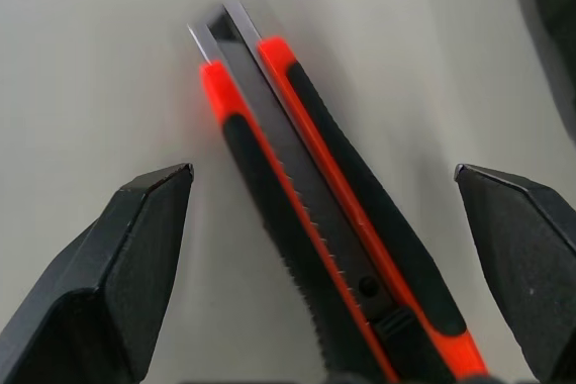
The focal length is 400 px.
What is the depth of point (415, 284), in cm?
9.5
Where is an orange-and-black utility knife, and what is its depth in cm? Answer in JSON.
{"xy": [389, 322], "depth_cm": 9.3}
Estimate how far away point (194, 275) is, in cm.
10.3
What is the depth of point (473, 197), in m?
0.098
